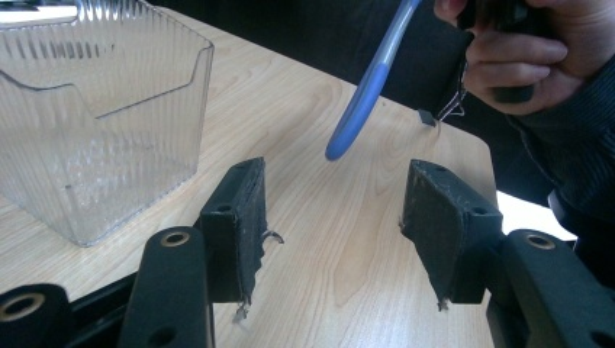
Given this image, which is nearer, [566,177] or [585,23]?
[585,23]

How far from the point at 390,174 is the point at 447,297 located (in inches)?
10.07

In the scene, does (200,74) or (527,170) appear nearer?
(200,74)

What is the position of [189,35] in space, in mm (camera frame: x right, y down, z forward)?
(-77, -90, 203)

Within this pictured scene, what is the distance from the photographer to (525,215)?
128.8 cm

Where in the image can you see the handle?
[367,90]

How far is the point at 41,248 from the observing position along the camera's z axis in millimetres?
180

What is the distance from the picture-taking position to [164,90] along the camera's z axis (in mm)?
232

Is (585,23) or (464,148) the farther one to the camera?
(464,148)

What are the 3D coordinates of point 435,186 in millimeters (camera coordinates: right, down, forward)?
(36, 3, 88)

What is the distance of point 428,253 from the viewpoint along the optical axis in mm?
92

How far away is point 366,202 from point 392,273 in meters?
0.073

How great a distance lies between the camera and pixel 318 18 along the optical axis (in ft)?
3.675

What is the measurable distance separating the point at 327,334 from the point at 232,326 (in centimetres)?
5.4

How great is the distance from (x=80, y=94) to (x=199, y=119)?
91mm

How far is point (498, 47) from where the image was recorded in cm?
20.4

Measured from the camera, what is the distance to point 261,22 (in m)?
1.193

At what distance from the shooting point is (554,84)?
217 millimetres
